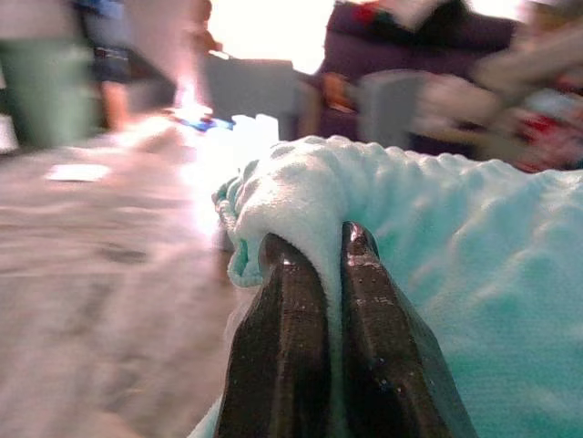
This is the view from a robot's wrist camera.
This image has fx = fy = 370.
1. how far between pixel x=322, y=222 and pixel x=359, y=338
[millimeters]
29
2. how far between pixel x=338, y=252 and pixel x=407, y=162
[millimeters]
69
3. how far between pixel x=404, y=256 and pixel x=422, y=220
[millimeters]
16
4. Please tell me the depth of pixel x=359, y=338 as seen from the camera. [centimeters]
6.0
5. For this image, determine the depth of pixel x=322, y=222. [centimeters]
8.3
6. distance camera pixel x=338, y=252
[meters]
0.080
